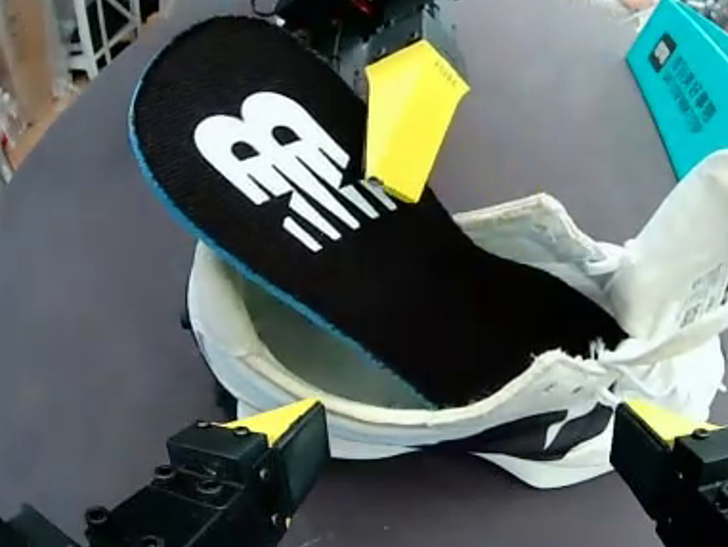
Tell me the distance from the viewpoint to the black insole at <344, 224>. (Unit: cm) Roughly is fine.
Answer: 10
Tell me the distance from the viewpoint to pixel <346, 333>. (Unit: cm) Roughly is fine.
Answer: 10
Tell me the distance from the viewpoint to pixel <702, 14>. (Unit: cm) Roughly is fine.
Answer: 252
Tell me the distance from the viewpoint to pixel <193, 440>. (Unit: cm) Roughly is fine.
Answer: 8
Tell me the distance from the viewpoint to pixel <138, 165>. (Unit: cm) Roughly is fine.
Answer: 27
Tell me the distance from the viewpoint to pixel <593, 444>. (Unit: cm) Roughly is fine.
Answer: 15
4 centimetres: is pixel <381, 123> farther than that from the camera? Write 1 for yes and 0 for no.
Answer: 1
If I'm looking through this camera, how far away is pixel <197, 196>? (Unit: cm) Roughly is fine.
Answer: 7
